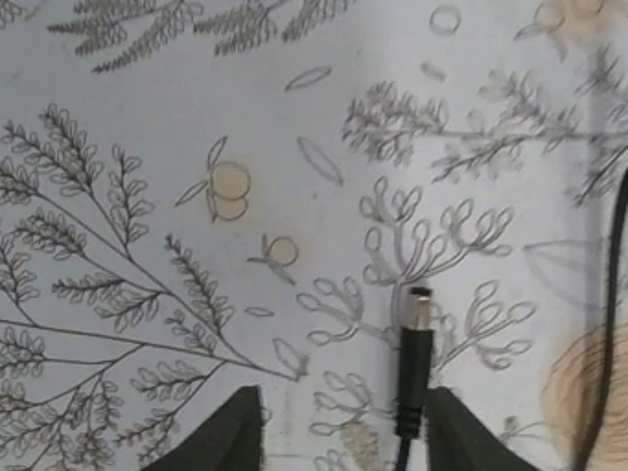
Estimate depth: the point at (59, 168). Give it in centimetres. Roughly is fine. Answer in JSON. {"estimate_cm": 19}
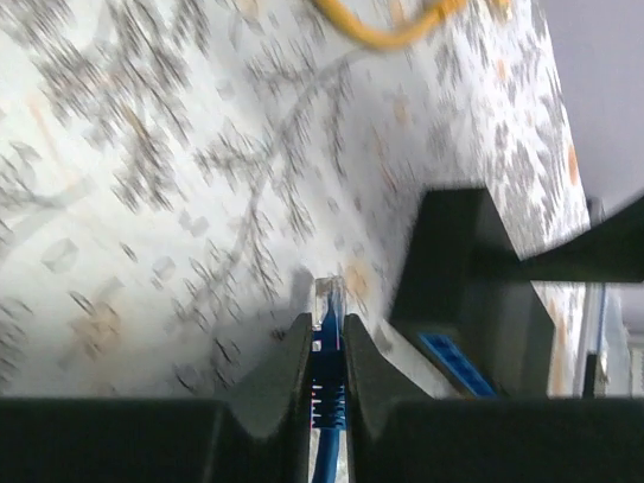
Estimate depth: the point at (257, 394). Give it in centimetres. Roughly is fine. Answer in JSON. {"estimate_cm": 9}
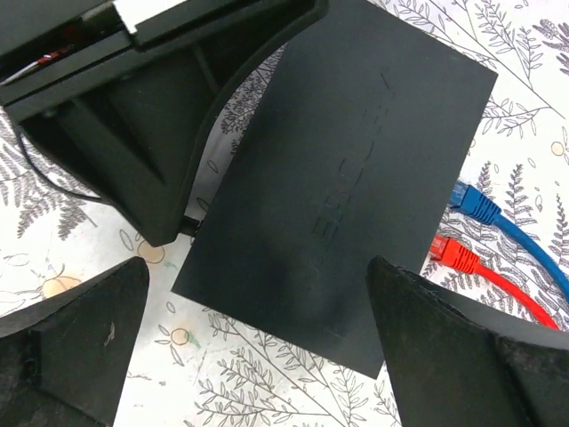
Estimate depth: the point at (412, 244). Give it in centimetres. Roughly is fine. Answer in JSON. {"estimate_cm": 18}
